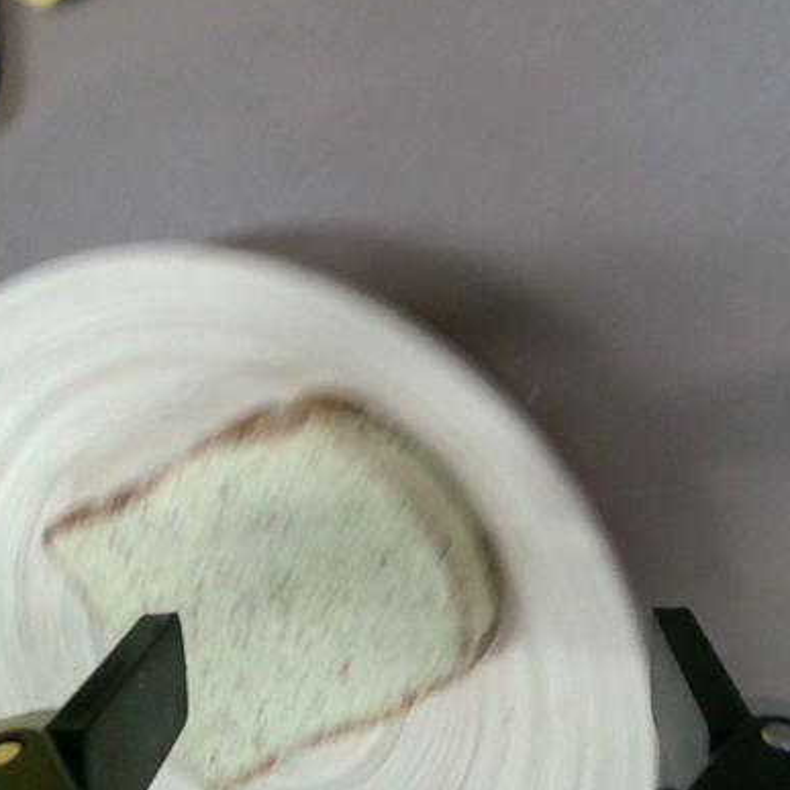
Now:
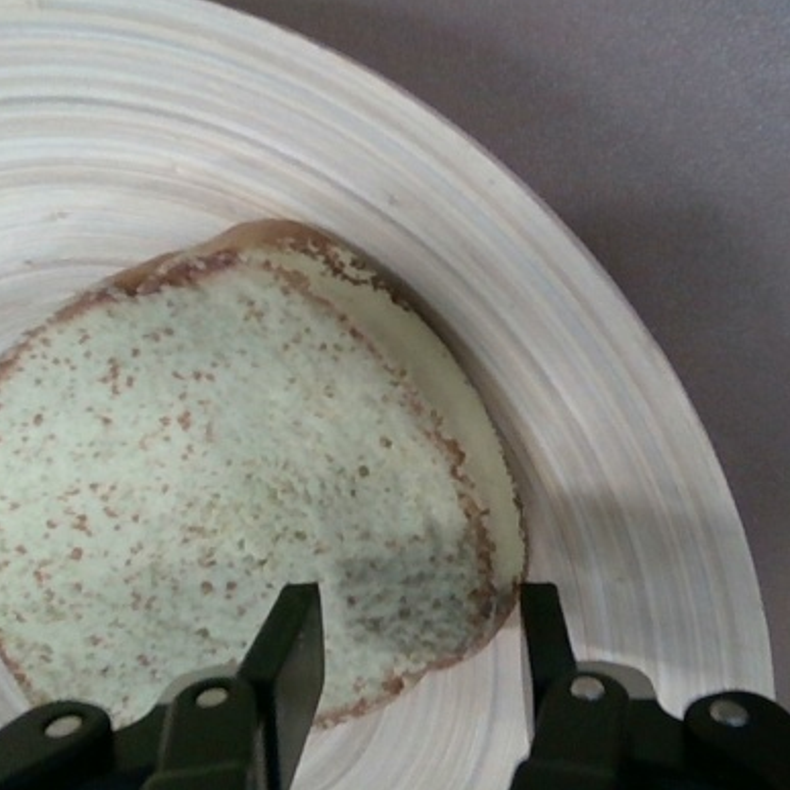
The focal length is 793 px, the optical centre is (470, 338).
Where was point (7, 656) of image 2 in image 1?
hidden
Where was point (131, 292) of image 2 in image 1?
[236, 439]
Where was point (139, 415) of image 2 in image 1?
[240, 518]
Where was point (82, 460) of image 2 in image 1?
[202, 546]
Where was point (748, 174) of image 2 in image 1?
[645, 352]
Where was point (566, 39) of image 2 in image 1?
[520, 262]
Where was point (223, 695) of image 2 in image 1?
on the gripper
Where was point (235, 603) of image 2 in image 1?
[301, 645]
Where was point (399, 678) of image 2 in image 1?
[413, 693]
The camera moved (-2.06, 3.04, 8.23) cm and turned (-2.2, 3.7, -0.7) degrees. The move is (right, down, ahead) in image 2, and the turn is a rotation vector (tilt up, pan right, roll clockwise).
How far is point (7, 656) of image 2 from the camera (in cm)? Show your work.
In image 1: hidden, so can't triangulate
Depth ≈ 18.8 cm
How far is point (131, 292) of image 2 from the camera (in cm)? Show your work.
In image 1: (236, 439)
Lens distortion: small
With the camera's turn undone = (236, 439) rotated by (2.2, -3.7, 0.7) degrees = (179, 407)
Disparity in y = 407 - 292 = 115 px
Pixels from centre = 407 - 338 = 69 px
Depth = (focal length * move down - pixels from centre * move ahead) / disparity = (793 * 3.04 - 69 * 8.23) / 115 = (2410.72 - 567.87) / 115 = 1842.85 / 115 = 16.0 cm
